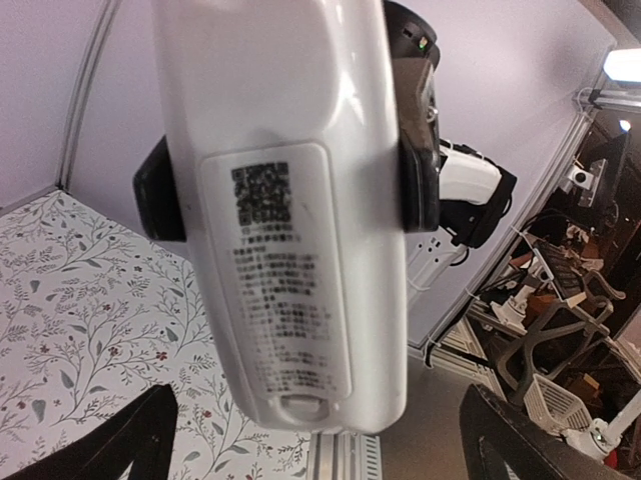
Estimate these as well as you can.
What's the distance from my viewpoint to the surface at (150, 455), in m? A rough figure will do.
About 0.08 m
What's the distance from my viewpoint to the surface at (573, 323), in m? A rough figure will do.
About 1.35 m
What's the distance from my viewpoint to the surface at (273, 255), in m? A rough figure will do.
About 0.06 m
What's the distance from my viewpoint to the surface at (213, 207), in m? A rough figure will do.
About 0.06 m
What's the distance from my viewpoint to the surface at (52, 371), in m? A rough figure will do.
About 0.33 m
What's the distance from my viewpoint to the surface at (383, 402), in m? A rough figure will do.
About 0.08 m
